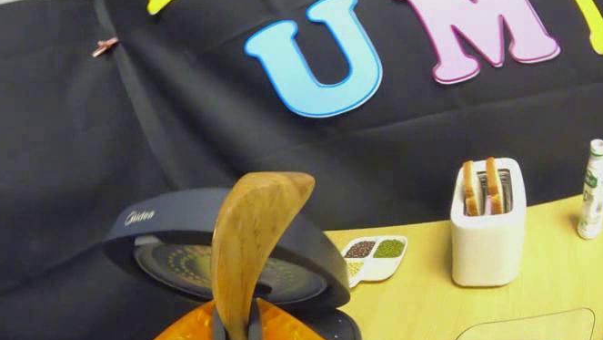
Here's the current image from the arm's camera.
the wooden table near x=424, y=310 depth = 17 in
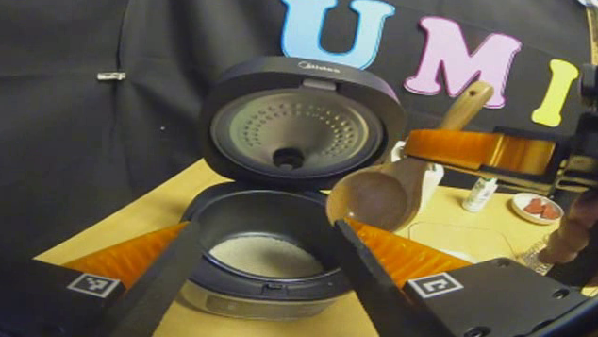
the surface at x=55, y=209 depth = 31 in
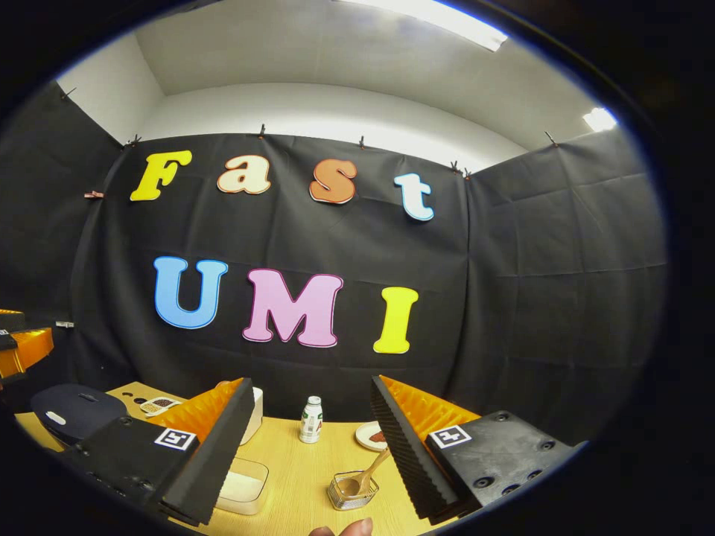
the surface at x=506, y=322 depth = 36 in
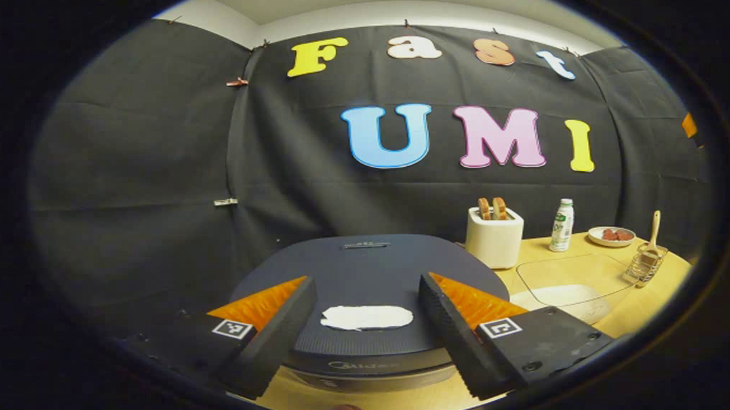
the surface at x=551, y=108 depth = 24 in
